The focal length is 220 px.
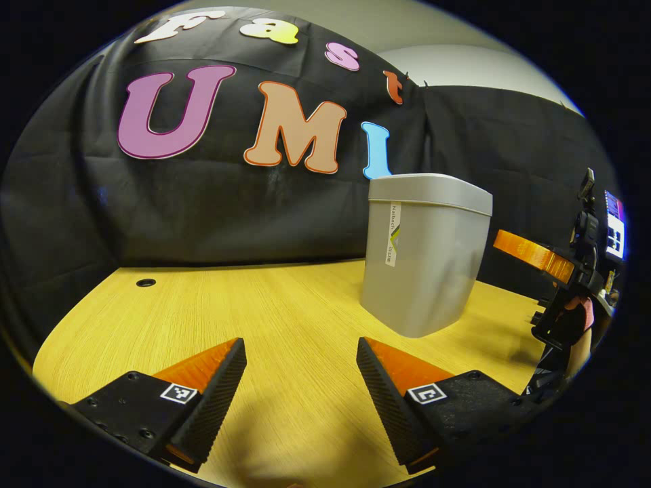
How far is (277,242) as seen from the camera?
60.7cm

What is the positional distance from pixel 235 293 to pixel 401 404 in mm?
424

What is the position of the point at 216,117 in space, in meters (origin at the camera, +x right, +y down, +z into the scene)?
(-0.248, -0.353, 0.391)

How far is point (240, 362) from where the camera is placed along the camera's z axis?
11.8 centimetres

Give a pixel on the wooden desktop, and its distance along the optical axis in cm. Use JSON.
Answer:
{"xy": [249, 312], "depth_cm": 35.5}

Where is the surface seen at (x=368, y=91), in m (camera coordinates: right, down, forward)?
(0.194, -0.682, 0.648)

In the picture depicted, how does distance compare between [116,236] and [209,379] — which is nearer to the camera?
[209,379]

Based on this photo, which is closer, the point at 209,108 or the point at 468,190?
the point at 468,190

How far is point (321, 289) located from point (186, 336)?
0.324 meters

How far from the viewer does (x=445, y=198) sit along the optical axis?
0.832 ft

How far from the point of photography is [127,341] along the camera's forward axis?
17.8 centimetres

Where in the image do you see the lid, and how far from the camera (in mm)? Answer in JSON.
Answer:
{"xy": [430, 193], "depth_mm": 261}

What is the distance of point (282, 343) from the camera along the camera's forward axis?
0.903 ft

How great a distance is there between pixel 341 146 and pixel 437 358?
0.673 metres

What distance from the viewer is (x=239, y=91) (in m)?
0.388

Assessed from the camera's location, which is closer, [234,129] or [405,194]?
[405,194]

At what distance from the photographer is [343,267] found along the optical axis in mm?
702

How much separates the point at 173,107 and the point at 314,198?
1.618 feet

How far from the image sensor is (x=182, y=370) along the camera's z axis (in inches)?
3.14
